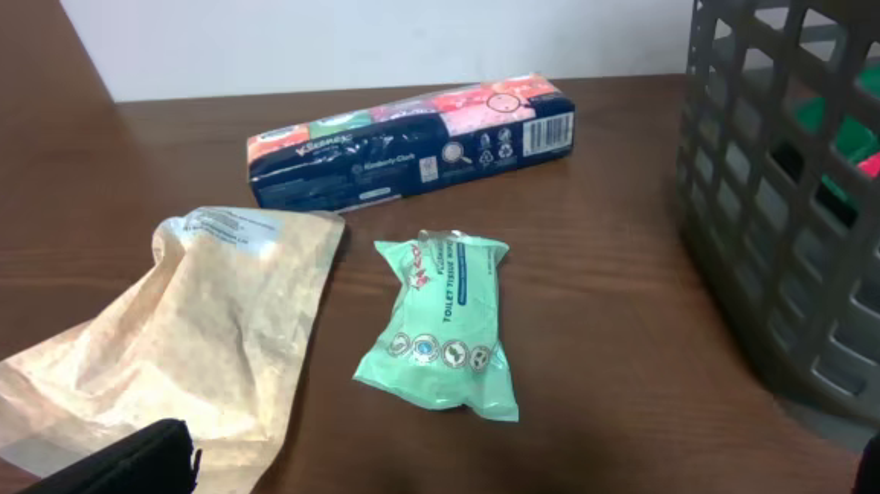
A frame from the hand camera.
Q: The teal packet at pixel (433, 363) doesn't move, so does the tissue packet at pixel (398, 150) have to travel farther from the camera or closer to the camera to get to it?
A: closer
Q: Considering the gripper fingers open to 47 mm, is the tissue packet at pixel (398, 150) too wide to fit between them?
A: yes
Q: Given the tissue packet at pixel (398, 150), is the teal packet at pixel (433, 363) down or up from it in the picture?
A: down
